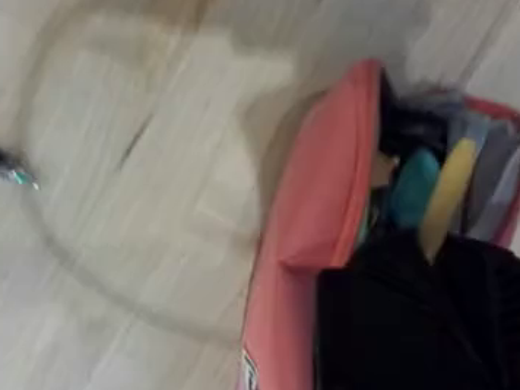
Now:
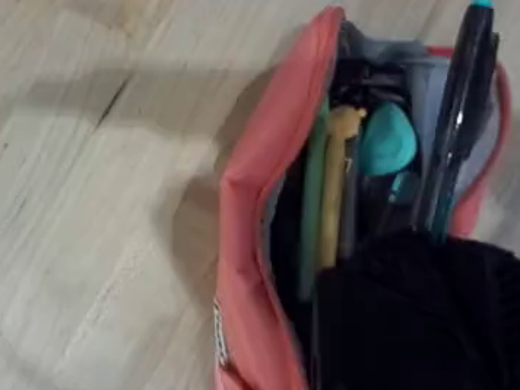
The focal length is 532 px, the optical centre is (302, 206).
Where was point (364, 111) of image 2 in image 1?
[398, 159]
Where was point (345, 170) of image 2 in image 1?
[371, 219]
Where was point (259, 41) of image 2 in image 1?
[287, 76]
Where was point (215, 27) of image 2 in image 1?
[241, 61]
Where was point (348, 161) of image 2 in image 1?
[374, 211]
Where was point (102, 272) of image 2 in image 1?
[128, 308]
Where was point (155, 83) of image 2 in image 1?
[178, 123]
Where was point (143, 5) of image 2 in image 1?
[166, 40]
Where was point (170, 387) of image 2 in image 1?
out of view
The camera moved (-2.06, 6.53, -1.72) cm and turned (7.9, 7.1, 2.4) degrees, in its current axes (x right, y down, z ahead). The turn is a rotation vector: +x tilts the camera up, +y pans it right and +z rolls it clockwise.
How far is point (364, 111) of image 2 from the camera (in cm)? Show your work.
In image 1: (398, 159)
Lens distortion: small
With the camera's turn undone = (398, 159) rotated by (-7.9, -7.1, -2.4) degrees = (330, 230)
Disparity in y = 230 - 111 = 119 px
Pixels from centre = 230 - 206 = 24 px
Depth = (focal length * move down - pixels from centre * move ahead) / disparity = (532 * 6.53 - 24 * (-1.72)) / 119 = (3473.96 - (-41.28)) / 119 = 3515.24 / 119 = 29.5 cm
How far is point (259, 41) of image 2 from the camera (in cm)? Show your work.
In image 1: (287, 76)
Lens distortion: small
With the camera's turn undone = (287, 76) rotated by (-7.9, -7.1, -2.4) degrees = (218, 153)
Disparity in y = 153 - 41 = 112 px
Pixels from centre = 153 - 206 = -53 px
Depth = (focal length * move down - pixels from centre * move ahead) / disparity = (532 * 6.53 - (-53) * (-1.72)) / 112 = (3473.96 - 91.16) / 112 = 3382.8 / 112 = 30.2 cm
